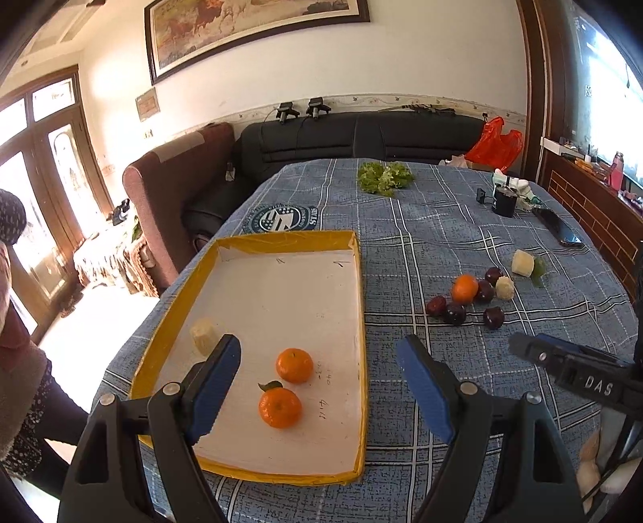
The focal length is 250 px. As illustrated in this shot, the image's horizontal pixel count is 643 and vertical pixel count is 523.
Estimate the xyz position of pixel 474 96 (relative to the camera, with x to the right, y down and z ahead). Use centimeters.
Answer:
(108.2, -122.1, 115.4)

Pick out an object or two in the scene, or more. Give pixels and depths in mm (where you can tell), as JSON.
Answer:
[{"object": "yellow-rimmed white tray", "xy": [257, 246], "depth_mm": 379}, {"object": "red bag", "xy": [496, 145], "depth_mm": 873}, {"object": "sofa", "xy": [354, 137], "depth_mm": 1345}, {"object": "phone", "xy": [561, 229]}, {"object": "person", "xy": [16, 322]}, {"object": "black cup", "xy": [504, 201], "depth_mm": 404}]

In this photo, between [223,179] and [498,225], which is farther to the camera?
[223,179]

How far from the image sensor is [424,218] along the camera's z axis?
1.379ft

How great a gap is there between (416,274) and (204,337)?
0.282 m

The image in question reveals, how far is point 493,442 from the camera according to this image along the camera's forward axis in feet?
0.458

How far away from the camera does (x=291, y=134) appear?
1405 millimetres

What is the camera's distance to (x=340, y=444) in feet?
0.562

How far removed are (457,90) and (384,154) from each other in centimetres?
79.9

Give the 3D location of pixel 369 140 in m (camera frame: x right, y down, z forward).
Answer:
(0.300, -0.788, 1.331)

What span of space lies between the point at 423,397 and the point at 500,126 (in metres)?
1.333

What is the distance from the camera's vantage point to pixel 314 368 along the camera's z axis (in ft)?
0.771

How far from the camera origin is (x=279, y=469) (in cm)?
15.6

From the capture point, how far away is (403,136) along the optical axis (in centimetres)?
129.7

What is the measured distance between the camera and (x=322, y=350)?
25.1cm

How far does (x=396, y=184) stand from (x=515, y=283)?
1.173 feet

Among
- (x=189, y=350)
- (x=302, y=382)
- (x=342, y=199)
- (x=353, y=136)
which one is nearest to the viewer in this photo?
(x=302, y=382)

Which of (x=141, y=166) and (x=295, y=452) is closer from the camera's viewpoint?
(x=295, y=452)
